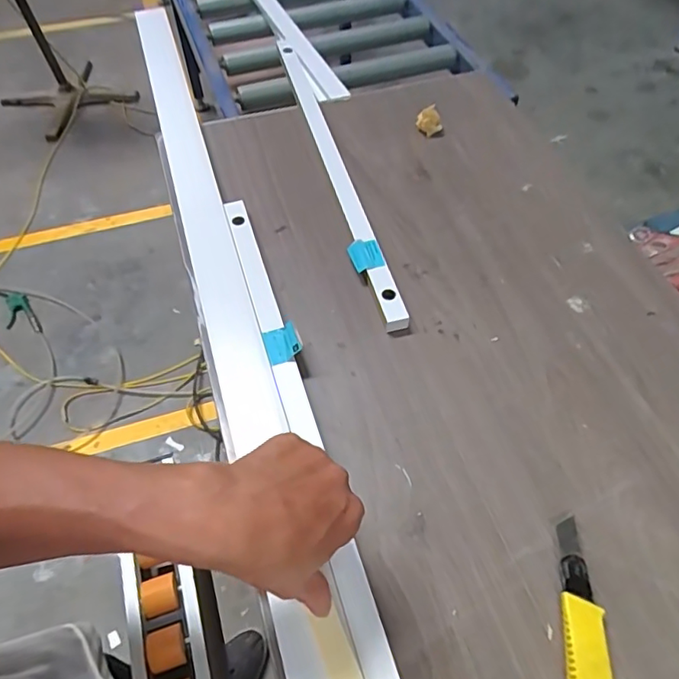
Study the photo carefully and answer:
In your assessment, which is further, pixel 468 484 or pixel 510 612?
pixel 468 484

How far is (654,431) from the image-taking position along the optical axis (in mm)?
494

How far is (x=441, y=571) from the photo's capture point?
1.390ft

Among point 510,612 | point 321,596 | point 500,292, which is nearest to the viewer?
point 321,596

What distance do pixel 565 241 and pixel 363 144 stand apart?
0.910ft

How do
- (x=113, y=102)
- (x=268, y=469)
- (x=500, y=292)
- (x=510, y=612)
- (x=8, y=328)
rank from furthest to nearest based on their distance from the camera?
(x=113, y=102), (x=8, y=328), (x=500, y=292), (x=510, y=612), (x=268, y=469)

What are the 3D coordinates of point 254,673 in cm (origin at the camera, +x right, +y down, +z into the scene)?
(-17.5, 68.7, 112.1)

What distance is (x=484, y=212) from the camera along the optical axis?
661 millimetres

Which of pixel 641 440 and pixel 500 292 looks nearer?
pixel 641 440

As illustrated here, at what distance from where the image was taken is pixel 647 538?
440 mm

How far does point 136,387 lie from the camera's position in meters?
1.546

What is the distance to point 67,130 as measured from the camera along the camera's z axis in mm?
2111

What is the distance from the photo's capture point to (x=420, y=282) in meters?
0.593

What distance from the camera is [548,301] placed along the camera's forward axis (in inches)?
22.73

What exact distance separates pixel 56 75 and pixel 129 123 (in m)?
0.358

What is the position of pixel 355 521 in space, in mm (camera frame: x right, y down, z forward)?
(10, 111, 333)

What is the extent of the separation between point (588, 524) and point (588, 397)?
12.3 centimetres

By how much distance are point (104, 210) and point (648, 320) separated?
2043mm

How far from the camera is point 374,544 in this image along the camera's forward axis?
0.431 meters

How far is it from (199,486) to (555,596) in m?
0.287

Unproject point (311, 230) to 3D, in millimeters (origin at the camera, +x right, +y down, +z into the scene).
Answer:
(-32, -128, 635)

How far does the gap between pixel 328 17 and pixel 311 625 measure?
1797 mm

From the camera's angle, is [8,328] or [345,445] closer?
[345,445]
